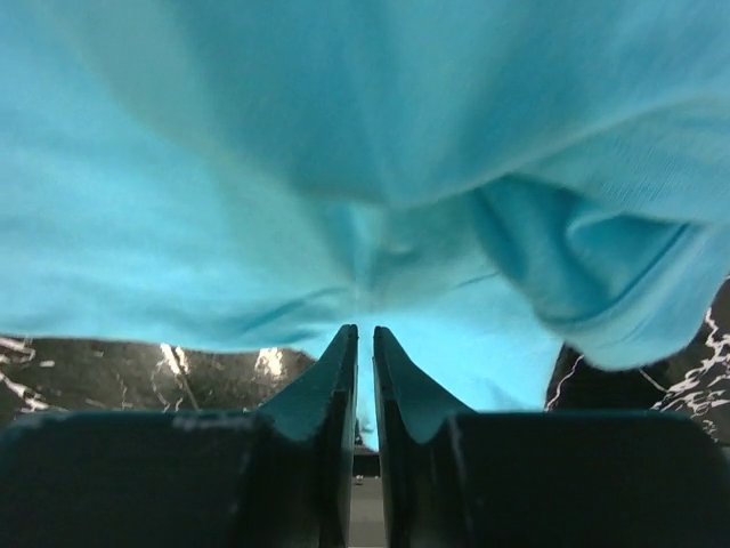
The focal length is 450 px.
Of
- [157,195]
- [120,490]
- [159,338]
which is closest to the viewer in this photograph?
[120,490]

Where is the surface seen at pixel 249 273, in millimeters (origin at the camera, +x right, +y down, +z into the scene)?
(-43, -2, 158)

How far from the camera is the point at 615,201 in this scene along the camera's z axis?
3.68 inches

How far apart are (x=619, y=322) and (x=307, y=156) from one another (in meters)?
0.089

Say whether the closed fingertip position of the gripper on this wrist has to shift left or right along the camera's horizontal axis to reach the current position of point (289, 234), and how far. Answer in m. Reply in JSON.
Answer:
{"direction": "left", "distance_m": 0.025}

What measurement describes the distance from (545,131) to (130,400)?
0.216 meters

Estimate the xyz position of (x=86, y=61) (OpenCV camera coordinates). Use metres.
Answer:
(-0.071, -0.055, 0.111)

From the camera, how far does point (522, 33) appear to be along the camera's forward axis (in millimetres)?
98

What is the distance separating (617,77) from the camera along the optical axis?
0.091 meters

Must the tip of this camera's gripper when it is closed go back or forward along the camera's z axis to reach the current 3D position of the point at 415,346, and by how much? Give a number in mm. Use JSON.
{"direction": "forward", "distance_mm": 33}

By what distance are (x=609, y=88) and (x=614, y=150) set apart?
0.013 metres

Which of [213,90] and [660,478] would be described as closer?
[660,478]

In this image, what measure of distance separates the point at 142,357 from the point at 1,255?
0.066 metres

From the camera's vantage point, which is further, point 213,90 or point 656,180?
point 213,90

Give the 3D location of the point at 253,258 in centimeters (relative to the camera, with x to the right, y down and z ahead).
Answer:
(-4.0, -0.7, 15.4)

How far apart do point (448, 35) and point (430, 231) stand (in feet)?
0.184

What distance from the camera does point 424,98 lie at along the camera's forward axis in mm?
113

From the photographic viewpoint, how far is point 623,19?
0.091 meters

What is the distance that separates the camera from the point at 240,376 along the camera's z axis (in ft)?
0.663

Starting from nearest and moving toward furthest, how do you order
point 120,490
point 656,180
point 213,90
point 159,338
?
point 120,490 → point 656,180 → point 213,90 → point 159,338

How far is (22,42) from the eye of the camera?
107 mm

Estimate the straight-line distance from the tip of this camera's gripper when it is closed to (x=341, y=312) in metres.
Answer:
0.021

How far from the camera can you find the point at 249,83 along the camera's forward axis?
11.3 centimetres

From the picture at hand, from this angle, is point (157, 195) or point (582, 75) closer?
point (582, 75)

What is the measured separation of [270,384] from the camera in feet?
0.676

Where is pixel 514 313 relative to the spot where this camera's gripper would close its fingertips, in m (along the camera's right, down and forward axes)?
(0.056, -0.007, 0.016)

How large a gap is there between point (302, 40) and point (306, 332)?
103mm
